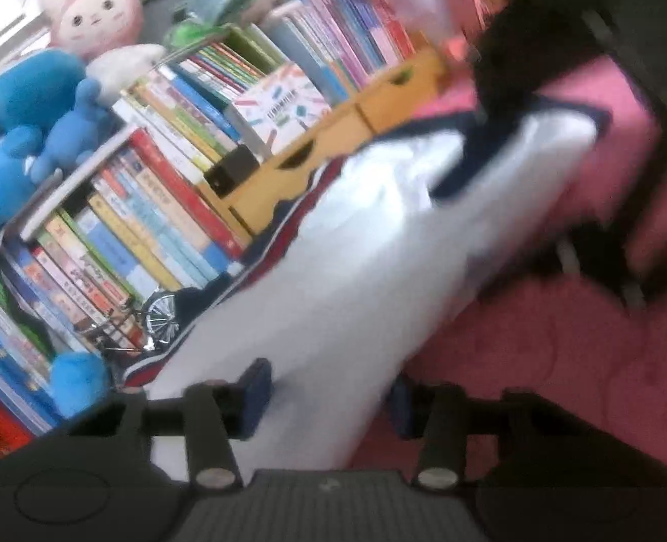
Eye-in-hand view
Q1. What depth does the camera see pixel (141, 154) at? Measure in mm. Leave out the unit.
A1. 391

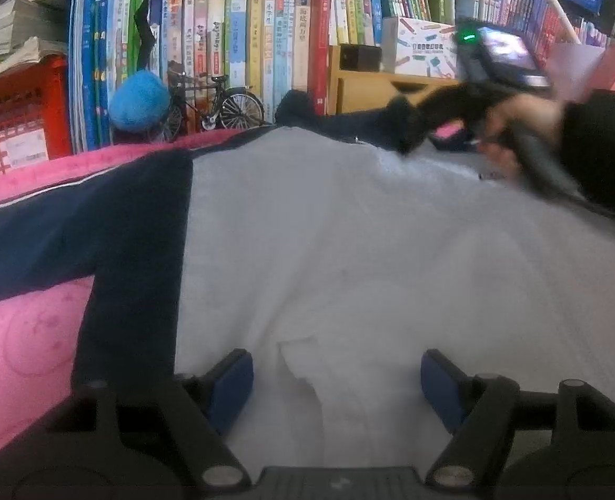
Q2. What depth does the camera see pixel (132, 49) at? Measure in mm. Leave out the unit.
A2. 402

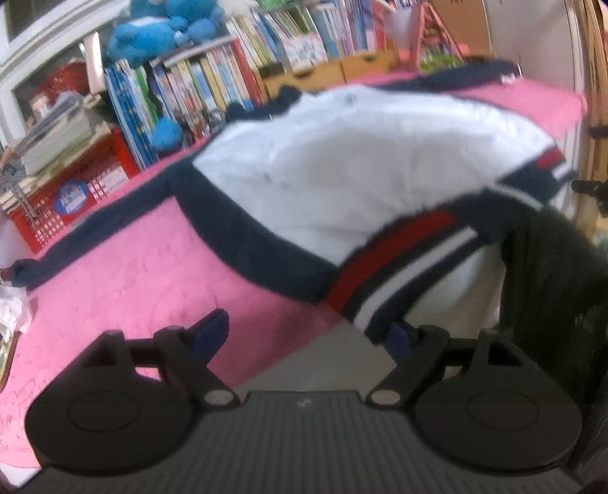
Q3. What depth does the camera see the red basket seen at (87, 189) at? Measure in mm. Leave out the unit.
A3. 501

